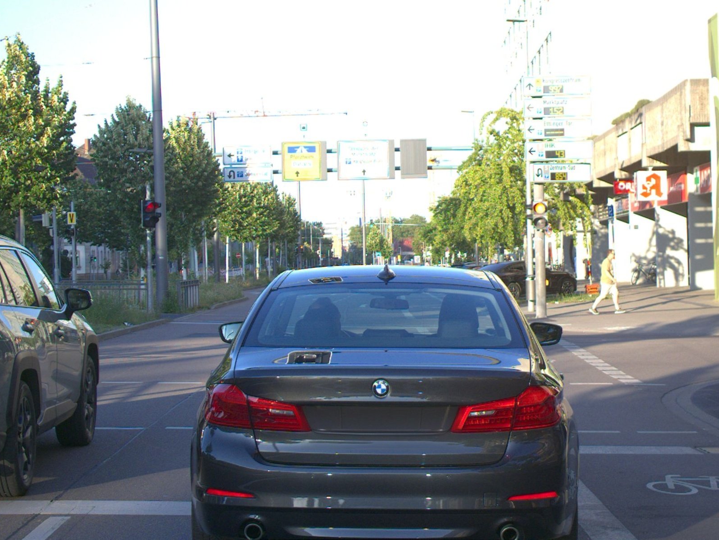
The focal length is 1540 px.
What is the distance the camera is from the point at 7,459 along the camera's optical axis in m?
9.20

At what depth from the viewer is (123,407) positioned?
50.1 feet

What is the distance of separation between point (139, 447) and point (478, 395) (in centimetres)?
633

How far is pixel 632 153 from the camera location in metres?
62.0

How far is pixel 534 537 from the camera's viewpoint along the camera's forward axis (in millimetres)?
6477

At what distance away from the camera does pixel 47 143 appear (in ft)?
110

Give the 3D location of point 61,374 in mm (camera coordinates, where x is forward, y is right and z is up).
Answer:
(10659, -2065, -717)

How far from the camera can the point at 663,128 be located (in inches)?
2141

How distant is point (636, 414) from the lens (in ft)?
49.5

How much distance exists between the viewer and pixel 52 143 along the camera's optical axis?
110ft

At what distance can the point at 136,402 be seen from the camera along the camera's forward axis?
15.9 meters

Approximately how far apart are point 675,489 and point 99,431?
15.4 feet

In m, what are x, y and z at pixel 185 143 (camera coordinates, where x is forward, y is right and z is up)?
(52.72, -5.96, 4.30)

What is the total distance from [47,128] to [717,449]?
78.3ft

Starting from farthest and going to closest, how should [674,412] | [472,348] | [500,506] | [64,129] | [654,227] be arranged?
[654,227], [64,129], [674,412], [472,348], [500,506]

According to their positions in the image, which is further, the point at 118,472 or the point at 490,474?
the point at 118,472

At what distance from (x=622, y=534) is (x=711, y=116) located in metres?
40.2

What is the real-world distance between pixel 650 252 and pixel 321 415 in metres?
64.2

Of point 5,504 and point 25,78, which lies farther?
point 25,78

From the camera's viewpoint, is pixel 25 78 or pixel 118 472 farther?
pixel 25 78

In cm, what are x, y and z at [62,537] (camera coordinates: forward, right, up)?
(823, -159, -142)

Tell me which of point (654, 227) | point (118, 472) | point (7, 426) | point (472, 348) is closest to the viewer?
point (472, 348)

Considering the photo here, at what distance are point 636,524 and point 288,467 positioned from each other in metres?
3.07
